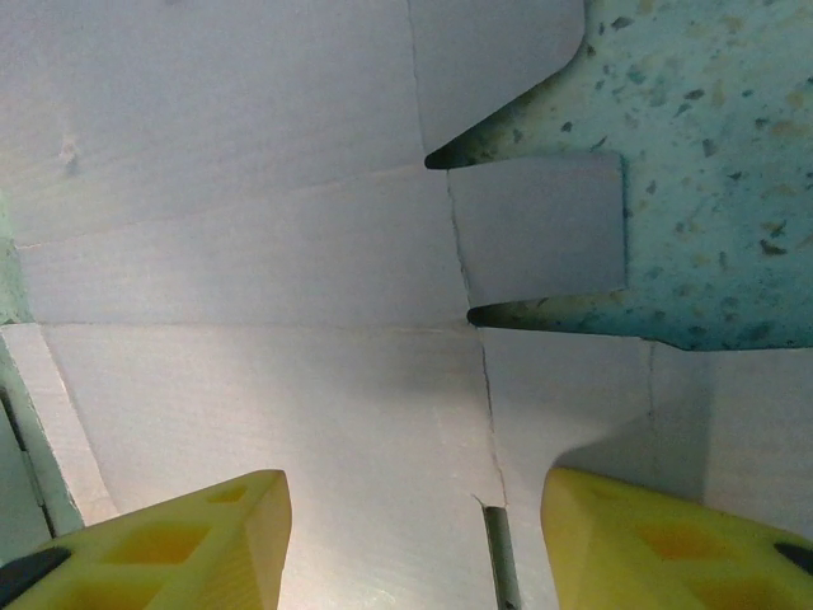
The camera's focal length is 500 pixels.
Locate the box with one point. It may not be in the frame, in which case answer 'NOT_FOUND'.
[255, 254]
